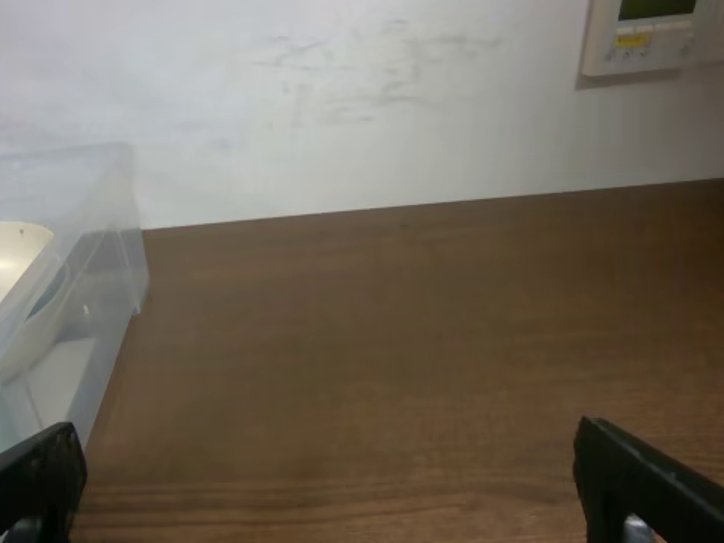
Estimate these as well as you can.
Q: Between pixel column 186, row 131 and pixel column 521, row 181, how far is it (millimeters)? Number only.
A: 408
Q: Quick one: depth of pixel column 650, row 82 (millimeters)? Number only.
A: 576
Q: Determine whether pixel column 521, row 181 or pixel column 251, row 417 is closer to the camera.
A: pixel column 251, row 417
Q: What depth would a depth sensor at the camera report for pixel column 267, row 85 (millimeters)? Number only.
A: 533
